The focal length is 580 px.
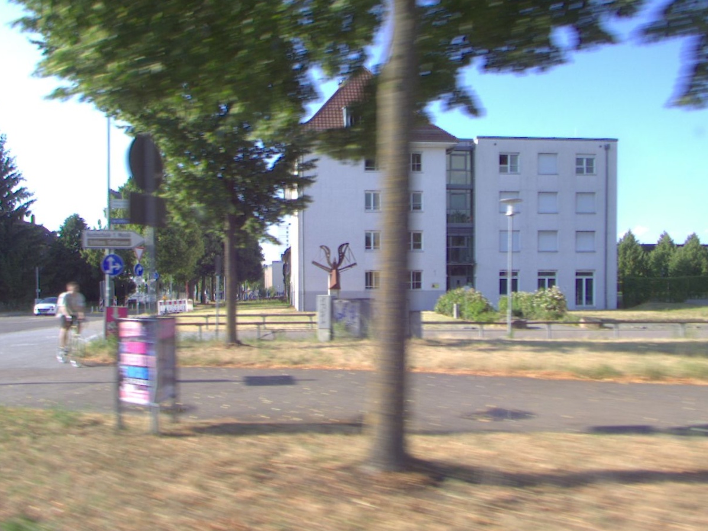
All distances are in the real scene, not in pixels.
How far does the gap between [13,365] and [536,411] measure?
10.8m

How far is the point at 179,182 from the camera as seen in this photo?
13.7 metres

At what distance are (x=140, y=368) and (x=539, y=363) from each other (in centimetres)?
710

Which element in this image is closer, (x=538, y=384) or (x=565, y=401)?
(x=565, y=401)

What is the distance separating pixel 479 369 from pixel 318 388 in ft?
10.3

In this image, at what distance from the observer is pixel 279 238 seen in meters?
15.0

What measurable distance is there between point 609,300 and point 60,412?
141 feet

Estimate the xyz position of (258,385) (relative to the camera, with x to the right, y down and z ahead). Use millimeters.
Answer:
(-1557, 1872, 9233)

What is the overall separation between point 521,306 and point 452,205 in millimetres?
10638

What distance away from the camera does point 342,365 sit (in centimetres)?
1118

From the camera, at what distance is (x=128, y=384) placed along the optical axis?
246 inches

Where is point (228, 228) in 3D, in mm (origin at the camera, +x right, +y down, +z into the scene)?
(-3397, -949, 15648)

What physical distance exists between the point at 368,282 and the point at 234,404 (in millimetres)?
34199

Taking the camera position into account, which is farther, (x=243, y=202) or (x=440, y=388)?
(x=243, y=202)

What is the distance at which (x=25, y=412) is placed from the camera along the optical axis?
6828 mm

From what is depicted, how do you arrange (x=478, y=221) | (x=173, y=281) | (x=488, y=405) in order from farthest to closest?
1. (x=173, y=281)
2. (x=478, y=221)
3. (x=488, y=405)

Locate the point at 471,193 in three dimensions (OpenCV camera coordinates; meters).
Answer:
(8.57, -5.05, 43.30)

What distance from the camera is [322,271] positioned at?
40836 millimetres

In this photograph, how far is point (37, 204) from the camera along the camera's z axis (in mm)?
61096

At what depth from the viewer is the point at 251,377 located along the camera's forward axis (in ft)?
32.6

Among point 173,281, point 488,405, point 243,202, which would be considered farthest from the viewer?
point 173,281

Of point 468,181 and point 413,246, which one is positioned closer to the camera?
point 413,246

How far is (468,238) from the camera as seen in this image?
1696 inches
